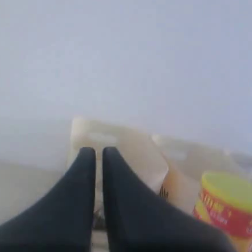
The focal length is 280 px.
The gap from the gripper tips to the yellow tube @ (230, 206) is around 22 cm.
